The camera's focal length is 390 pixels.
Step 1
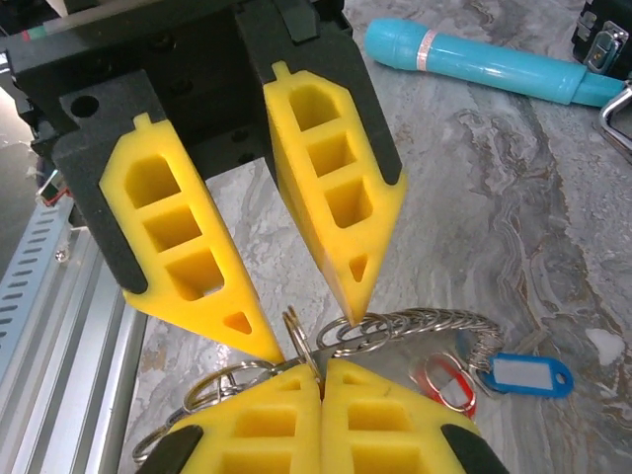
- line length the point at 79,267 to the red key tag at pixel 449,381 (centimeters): 29.8
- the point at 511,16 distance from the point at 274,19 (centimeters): 45.3
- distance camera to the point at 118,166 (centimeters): 8.6
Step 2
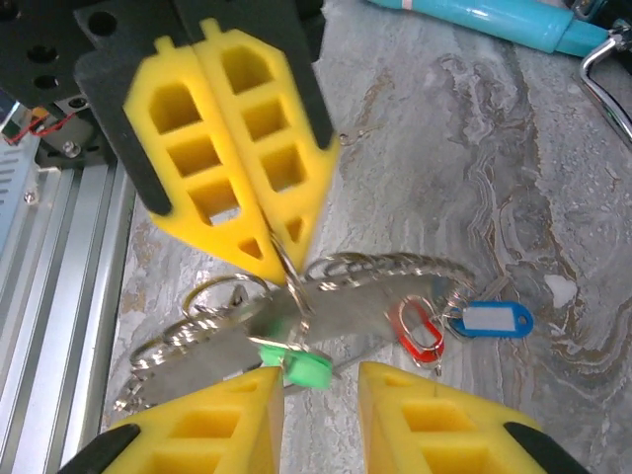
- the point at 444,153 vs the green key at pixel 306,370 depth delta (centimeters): 18.6
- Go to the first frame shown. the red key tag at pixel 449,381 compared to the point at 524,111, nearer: red key tag at pixel 449,381
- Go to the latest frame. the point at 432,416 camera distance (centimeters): 7.2
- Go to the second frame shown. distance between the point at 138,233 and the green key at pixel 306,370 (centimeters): 22.8
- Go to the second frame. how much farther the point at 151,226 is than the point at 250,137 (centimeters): 19.6
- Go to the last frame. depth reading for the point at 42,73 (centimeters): 10.1
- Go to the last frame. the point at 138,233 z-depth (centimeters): 29.1
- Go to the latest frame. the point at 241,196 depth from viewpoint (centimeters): 9.4
